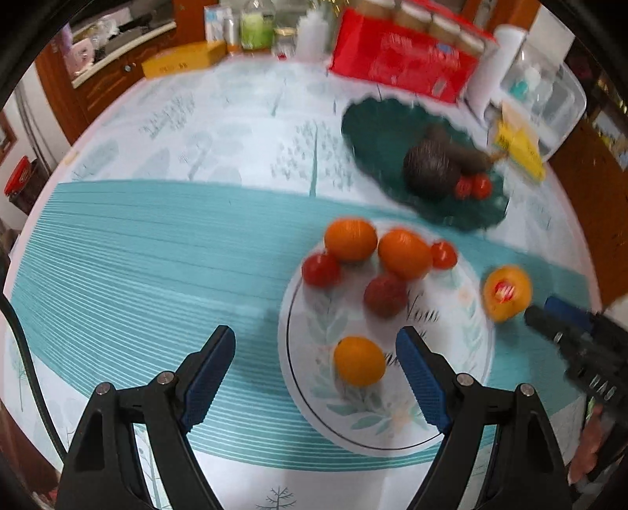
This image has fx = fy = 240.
Is point [457, 186] set back farther from the camera than point [281, 470]? Reply YES or NO. YES
Which is further off, point [382, 117] or point [423, 81]? point [423, 81]
Check: point [323, 199] nearer than 5.2 inches to camera? Reply YES or NO. NO
For the log: distance between point [377, 433] and point [484, 252]? roughly 8.5 inches
Report the depth value at point [484, 252]. roughly 8.8 inches
What distance is point [377, 433] from the camera at? roughly 5.7 inches
Based on this photo, what's the distance between point [323, 199] and point [423, 81]? roughly 15.1 inches
